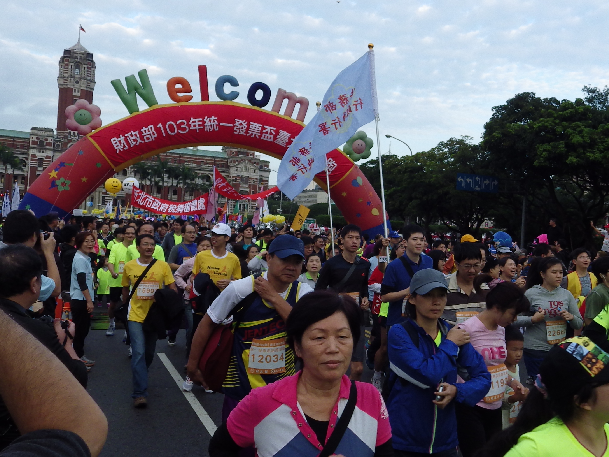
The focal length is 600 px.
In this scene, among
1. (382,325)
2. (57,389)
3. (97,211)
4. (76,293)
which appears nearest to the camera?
(57,389)

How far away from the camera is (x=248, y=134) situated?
1538cm

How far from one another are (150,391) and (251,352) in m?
3.47

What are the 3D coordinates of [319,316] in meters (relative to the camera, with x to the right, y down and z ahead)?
(0.06, 0.33, 2.27)

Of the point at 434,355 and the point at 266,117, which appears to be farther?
the point at 266,117

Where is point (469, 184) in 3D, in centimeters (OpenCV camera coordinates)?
(866, -229, 3097)

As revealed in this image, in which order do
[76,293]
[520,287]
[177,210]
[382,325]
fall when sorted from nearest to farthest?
1. [520,287]
2. [382,325]
3. [76,293]
4. [177,210]

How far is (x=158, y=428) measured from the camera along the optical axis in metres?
5.49

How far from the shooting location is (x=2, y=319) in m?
1.07

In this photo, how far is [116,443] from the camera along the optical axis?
5139 millimetres

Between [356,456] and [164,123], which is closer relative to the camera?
[356,456]

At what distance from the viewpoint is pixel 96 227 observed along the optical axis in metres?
13.0

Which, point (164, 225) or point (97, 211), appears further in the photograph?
point (97, 211)

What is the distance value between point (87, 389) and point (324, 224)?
48969 mm

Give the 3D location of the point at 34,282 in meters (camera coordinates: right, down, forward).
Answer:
(-1.17, 0.23, 2.74)

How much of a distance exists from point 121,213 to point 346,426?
224ft

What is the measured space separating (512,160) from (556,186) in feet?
23.8

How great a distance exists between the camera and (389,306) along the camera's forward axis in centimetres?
532

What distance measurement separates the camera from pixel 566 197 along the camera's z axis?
1371 inches

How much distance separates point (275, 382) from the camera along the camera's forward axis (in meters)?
2.30

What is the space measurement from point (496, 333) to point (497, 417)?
0.51 m

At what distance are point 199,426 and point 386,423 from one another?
368 centimetres

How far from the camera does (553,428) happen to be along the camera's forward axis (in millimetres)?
1945
